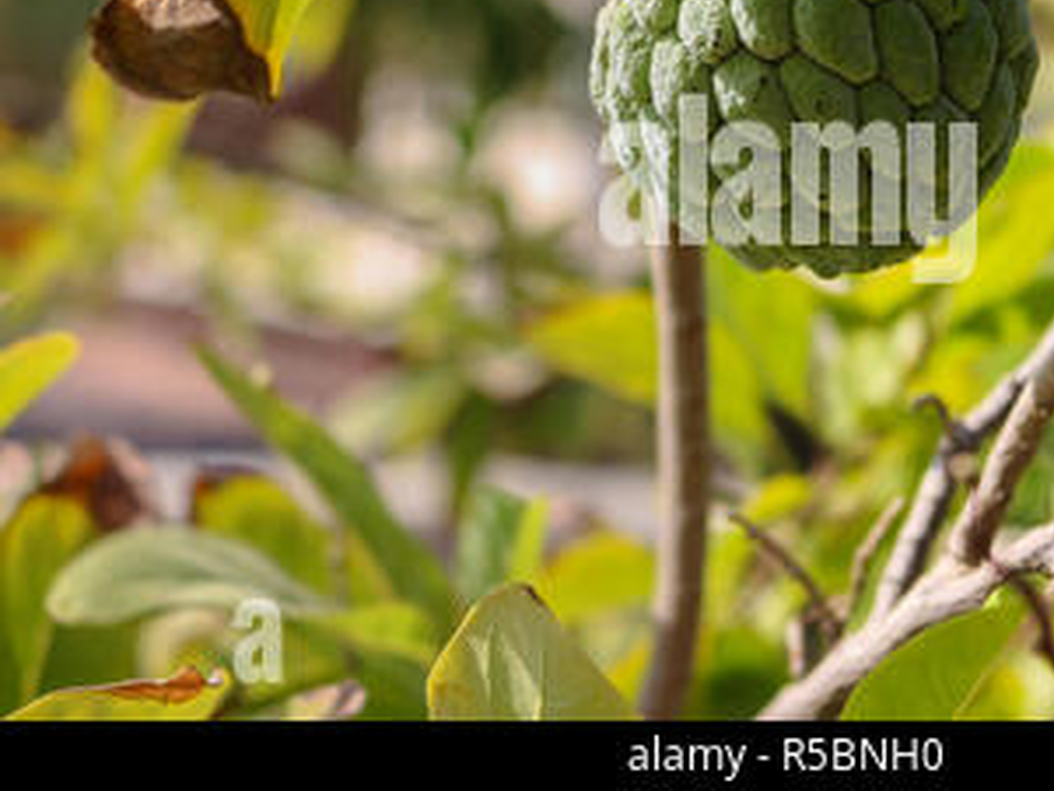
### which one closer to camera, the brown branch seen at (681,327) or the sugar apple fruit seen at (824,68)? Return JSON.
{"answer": "sugar apple fruit"}

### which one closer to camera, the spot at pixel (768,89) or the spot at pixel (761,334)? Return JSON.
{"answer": "spot at pixel (768,89)"}

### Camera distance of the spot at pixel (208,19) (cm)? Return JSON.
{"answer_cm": 37.8}

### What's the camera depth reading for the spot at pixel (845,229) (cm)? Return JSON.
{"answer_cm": 40.2}

